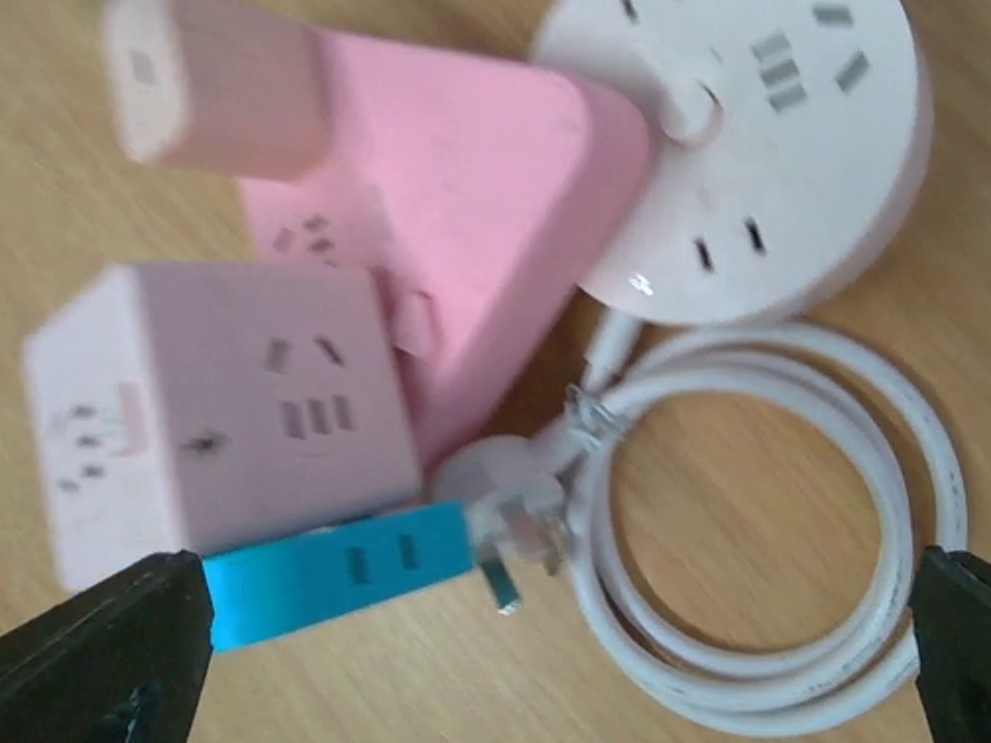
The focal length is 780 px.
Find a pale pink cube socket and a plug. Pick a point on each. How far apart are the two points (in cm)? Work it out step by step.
Pale pink cube socket: at (219, 409), depth ≈ 14.9 cm
Plug: at (512, 498), depth ≈ 19.5 cm
Difference across the image ≈ 6.1 cm
Depth difference = 19.5 − 14.9 = 4.6 cm
Straight-line distance = √(difference across the image² + depth difference²) = √(6.1² + 4.6²) = 7.6 cm
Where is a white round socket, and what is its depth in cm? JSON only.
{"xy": [748, 22], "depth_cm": 17.5}
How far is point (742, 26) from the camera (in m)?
0.176
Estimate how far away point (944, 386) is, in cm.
20.3
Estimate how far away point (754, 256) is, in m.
0.175
